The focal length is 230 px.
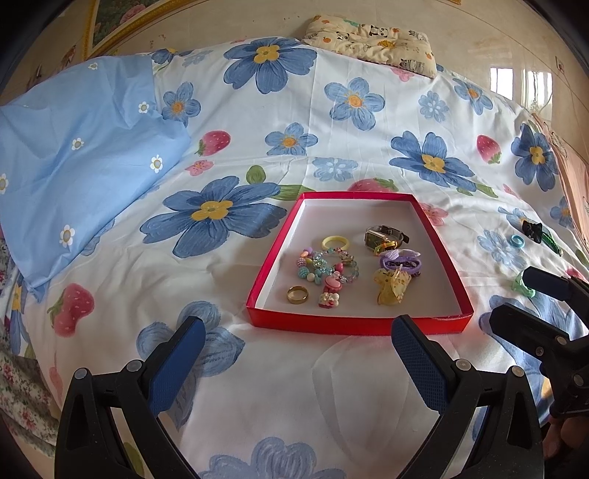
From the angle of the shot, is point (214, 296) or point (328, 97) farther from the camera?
point (328, 97)

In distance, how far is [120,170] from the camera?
408 millimetres

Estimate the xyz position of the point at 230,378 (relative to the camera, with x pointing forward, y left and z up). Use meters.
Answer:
(0.150, 0.052, -0.096)

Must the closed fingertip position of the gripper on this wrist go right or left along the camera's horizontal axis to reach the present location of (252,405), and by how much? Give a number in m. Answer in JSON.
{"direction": "left", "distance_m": 0.033}

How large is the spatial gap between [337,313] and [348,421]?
11.3 centimetres

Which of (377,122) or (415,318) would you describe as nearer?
(415,318)

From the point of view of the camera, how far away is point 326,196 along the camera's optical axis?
1.388 feet

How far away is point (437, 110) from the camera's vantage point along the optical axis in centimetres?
52.8

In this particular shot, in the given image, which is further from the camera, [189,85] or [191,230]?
[189,85]

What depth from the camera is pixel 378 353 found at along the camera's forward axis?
16.4 cm

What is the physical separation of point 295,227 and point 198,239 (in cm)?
16.0

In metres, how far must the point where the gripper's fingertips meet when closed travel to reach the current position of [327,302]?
0.100

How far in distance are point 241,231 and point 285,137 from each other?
0.388 m

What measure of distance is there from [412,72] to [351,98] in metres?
0.259

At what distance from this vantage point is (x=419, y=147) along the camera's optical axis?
577mm

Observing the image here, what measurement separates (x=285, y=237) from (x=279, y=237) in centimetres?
1.8

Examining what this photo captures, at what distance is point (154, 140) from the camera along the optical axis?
0.495 meters

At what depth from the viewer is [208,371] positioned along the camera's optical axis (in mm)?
153

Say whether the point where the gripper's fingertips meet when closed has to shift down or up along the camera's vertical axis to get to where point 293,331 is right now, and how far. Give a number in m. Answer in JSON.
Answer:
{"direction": "down", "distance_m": 0.037}

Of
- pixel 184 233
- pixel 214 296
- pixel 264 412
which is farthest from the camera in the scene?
pixel 184 233

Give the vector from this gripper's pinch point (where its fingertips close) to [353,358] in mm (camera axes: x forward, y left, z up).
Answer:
(29, -43, -48)

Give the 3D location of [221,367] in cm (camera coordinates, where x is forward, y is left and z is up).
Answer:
(15.5, 6.1, -9.0)

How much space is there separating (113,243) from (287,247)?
0.340 meters

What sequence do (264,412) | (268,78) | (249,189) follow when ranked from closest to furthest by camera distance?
(264,412) → (249,189) → (268,78)

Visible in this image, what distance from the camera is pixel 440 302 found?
0.675 feet

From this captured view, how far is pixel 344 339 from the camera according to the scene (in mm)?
182

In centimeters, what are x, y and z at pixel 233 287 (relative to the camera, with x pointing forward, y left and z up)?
(25.8, 7.7, -4.2)
